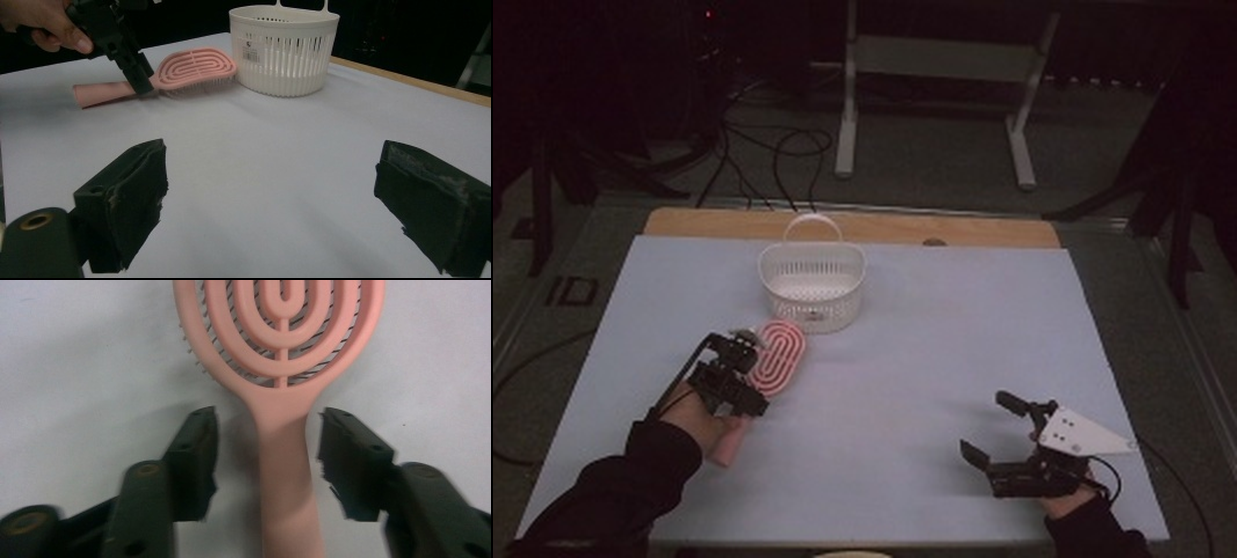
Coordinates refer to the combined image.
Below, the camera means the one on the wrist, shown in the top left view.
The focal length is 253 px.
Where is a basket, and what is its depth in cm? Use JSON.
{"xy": [283, 52], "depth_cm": 31.8}
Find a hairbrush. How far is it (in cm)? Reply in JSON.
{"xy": [193, 69], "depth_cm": 36.1}
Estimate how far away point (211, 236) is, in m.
0.18
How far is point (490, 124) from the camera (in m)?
0.30
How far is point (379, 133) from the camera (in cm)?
28.4
